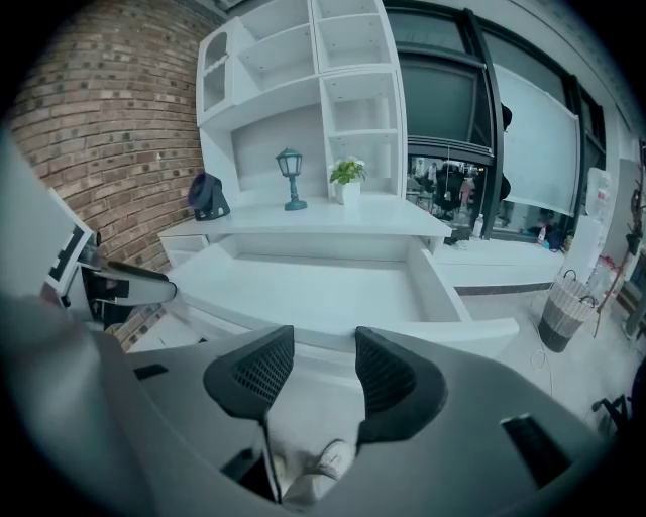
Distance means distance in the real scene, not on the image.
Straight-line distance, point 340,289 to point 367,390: 9.3 inches.
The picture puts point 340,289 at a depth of 12.3 inches.
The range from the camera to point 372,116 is 25.5 inches.
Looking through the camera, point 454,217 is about 44.5 inches away.
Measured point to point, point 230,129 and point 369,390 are 50.5 inches apart.
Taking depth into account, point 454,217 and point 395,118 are 46.6 inches apart.
